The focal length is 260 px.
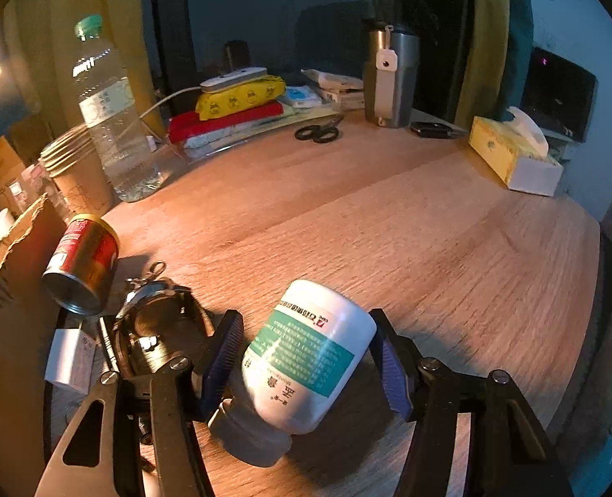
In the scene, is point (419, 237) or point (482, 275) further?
point (419, 237)

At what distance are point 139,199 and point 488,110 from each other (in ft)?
3.326

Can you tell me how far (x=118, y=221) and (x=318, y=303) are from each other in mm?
255

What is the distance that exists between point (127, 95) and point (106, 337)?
232 millimetres

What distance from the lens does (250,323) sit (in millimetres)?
144

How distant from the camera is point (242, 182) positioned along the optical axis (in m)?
0.253

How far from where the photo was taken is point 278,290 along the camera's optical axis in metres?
0.159

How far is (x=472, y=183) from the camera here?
0.232 metres

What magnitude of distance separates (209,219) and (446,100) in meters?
0.971

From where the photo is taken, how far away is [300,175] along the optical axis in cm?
25.3

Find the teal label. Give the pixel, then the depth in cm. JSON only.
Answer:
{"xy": [308, 355], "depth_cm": 8.4}

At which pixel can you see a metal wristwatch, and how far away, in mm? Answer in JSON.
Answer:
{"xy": [158, 311], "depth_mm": 123}

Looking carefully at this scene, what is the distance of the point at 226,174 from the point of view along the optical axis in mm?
269

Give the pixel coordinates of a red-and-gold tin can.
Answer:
(82,261)

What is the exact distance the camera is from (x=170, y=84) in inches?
15.31

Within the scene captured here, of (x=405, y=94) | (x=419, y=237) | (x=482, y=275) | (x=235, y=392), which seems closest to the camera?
(x=235, y=392)

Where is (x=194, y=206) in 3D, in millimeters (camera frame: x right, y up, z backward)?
(-109, 41, -230)

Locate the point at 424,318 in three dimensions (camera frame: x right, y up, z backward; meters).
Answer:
(0.071, -0.042, -0.137)

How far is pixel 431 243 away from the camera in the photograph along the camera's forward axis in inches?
6.96

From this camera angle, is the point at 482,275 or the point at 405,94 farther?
the point at 405,94
